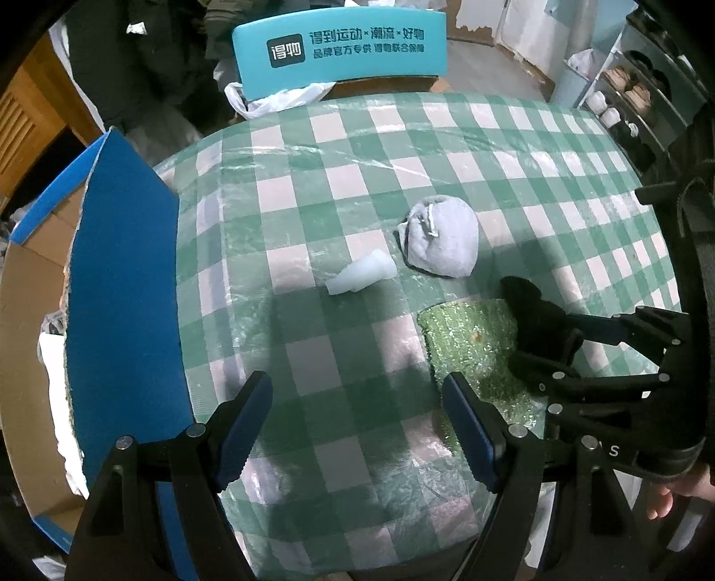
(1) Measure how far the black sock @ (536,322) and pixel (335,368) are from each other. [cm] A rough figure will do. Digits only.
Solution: 14
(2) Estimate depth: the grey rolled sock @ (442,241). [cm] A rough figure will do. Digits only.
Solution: 16
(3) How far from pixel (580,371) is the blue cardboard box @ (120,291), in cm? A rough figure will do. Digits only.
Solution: 34
